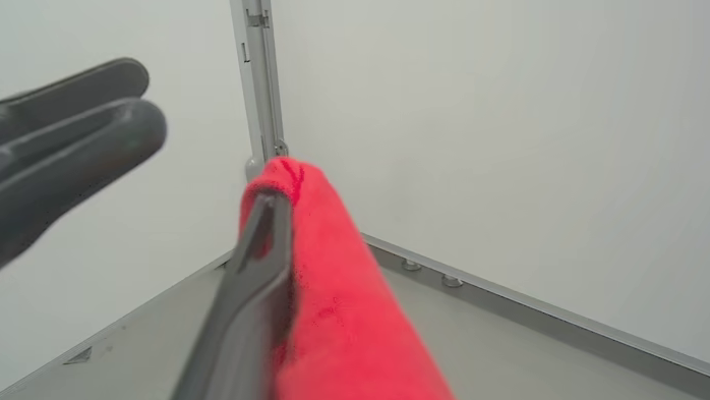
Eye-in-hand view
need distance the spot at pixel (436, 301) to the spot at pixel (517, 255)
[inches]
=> 7.8 inches.
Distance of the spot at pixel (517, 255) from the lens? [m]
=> 0.824 metres.
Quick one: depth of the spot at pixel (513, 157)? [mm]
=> 758 millimetres.
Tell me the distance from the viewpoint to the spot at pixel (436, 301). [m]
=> 0.962 metres.
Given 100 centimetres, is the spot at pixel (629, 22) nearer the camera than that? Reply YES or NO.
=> YES.
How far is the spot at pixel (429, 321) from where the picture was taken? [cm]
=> 91.2 centimetres.
